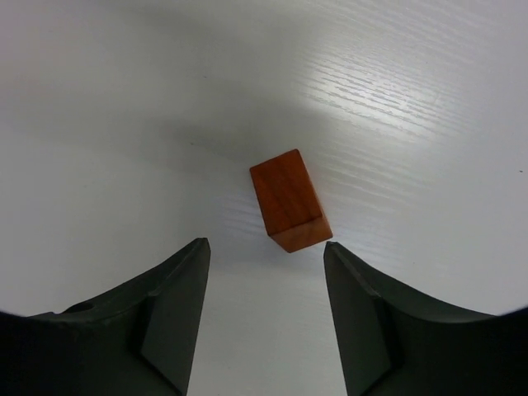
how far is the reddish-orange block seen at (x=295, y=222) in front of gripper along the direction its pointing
16 mm
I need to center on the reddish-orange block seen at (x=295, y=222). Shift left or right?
right
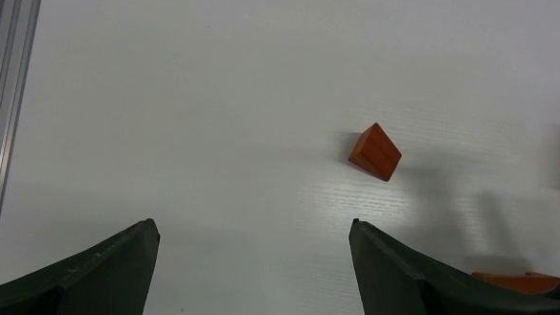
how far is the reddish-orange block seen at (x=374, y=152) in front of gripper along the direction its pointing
139 mm
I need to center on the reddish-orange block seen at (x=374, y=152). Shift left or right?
right
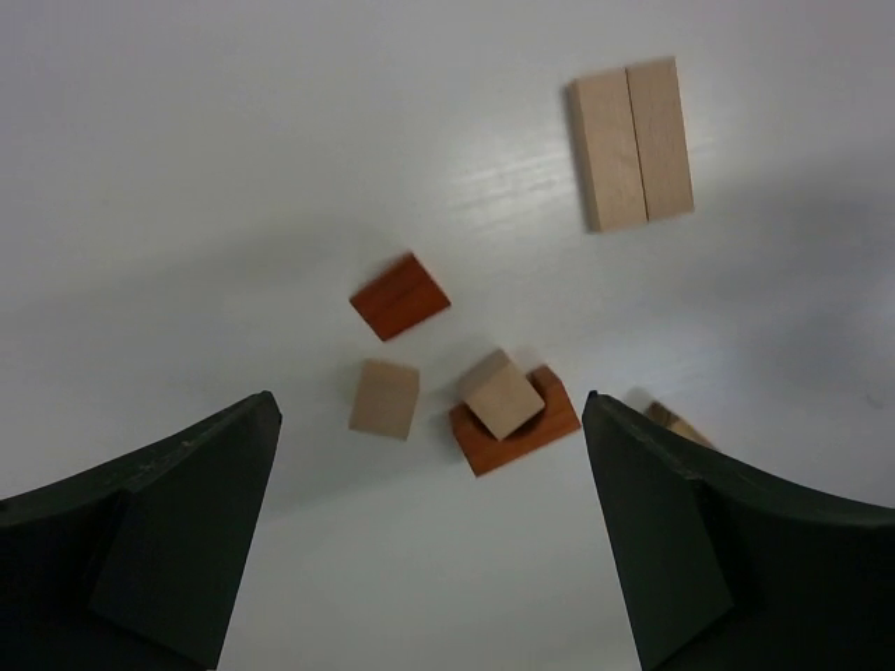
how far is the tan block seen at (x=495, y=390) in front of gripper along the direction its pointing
69 mm
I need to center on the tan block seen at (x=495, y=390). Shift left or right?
right
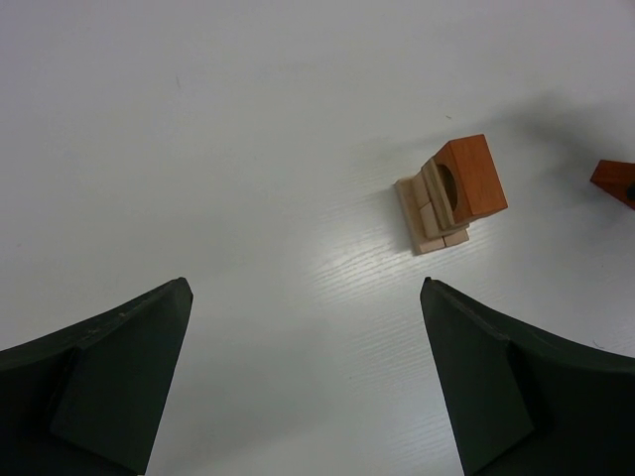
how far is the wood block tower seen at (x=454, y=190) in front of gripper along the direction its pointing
142 mm
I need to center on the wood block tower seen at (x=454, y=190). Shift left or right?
right
